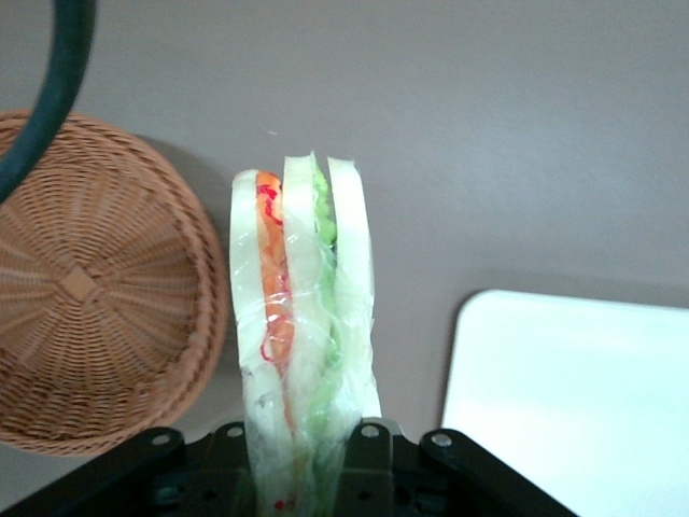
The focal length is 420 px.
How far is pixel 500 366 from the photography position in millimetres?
400

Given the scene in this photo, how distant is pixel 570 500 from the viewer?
0.422m

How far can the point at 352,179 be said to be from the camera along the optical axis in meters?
0.160

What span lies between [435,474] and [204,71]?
0.376 m

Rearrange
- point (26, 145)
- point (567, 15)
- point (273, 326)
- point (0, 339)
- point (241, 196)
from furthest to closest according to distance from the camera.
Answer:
point (0, 339), point (567, 15), point (241, 196), point (273, 326), point (26, 145)

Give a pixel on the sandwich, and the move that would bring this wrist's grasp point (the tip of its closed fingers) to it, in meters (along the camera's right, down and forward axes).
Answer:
(303, 324), offset (-0.002, -0.033, -0.030)

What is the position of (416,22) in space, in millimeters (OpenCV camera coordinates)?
(60, -210, 360)

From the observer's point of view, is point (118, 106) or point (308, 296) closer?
point (308, 296)

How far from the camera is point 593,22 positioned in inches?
14.07

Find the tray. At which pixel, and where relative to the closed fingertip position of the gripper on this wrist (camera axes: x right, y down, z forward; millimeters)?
(571, 400), offset (231, 81, 242)

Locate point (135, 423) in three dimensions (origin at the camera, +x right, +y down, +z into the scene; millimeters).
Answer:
(-185, 139, 362)

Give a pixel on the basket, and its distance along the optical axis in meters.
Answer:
(98,312), 0.382 meters

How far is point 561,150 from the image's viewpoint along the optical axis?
14.71 inches

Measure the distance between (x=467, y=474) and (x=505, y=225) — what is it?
321 millimetres

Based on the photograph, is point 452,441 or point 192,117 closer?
point 452,441

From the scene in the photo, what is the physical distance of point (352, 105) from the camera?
0.370 m

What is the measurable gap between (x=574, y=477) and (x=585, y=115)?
0.351 m

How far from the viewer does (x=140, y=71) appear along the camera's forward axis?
36.8 cm

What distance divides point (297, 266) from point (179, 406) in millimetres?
273

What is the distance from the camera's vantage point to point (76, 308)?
1.251 feet
